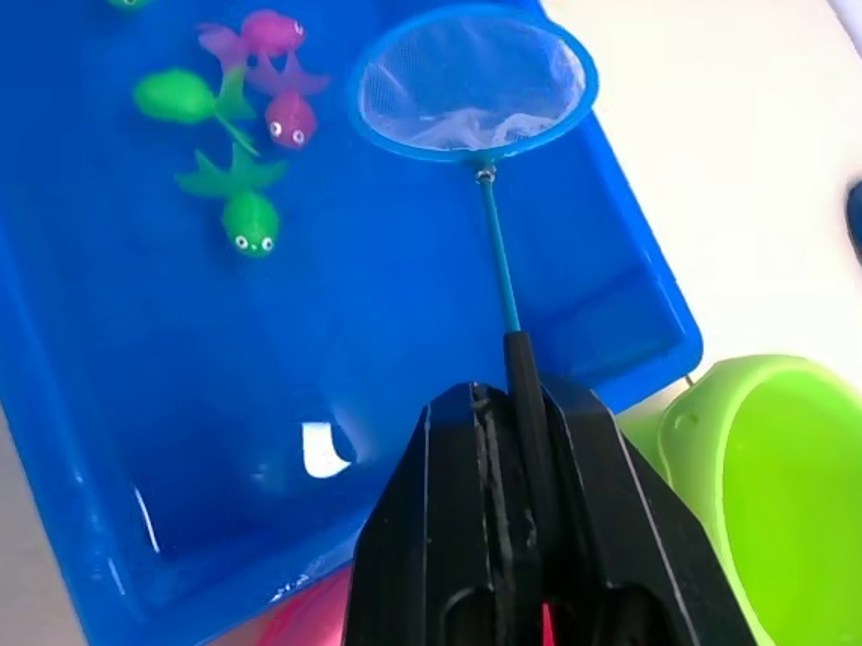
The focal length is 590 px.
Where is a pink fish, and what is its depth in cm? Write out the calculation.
Location: (292, 123)
Edges: (272, 102), (309, 140)
Size in the image = sqrt((309 - 272)**2 + (140 - 102)**2) = 53 px
Physical size ~ 1.9 cm
Depth = focal length * physical size / size in the image = 590 * 1.9 / 53 = 21.2 cm
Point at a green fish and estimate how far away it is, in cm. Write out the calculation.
Location: (174, 95)
Edges: (144, 113), (254, 110)
Size in the image = sqrt((254 - 144)**2 + (113 - 110)**2) = 110 px
Physical size ~ 3.7 cm
Depth = focal length * physical size / size in the image = 590 * 3.7 / 110 = 19.8 cm
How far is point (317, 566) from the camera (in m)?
0.129
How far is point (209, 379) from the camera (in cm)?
19.2
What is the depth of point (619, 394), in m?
0.186
